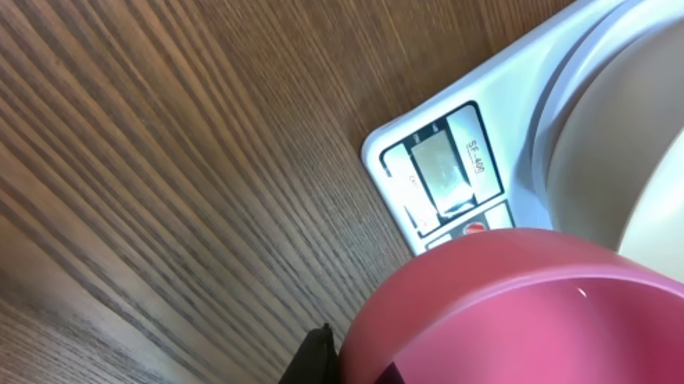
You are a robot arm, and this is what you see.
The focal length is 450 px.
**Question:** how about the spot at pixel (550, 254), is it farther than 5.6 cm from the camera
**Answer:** Yes.

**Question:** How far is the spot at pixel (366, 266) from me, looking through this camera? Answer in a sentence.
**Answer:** The camera is 27.9 cm from the spot at pixel (366, 266).

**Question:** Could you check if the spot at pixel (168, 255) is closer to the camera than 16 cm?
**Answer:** No.

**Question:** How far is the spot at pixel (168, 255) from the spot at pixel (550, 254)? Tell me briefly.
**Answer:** About 19.2 cm apart.

